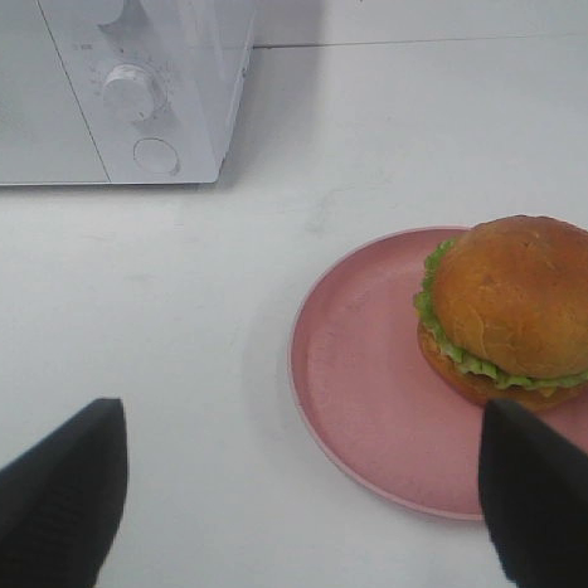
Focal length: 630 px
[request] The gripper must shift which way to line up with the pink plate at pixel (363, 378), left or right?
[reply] right
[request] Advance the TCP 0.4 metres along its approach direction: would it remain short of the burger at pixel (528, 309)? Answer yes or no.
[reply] no
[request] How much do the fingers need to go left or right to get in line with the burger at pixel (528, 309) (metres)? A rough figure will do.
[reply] right 0.12
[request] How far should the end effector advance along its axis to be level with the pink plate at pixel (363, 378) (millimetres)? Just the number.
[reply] 255
